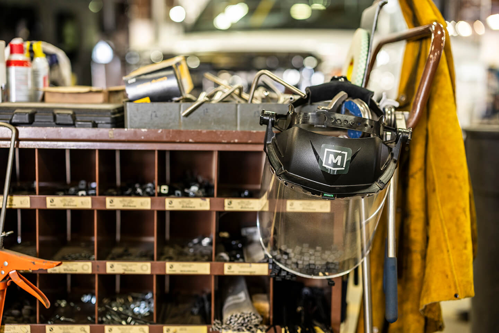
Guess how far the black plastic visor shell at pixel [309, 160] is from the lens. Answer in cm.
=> ~95.4 cm
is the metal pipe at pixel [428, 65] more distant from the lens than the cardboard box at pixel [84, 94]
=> No
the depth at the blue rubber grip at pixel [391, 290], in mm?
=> ~1092 mm
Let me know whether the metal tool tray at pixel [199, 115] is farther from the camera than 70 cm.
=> Yes
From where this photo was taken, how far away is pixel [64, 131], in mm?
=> ~1183 mm
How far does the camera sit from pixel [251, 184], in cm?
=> ~149.1 cm
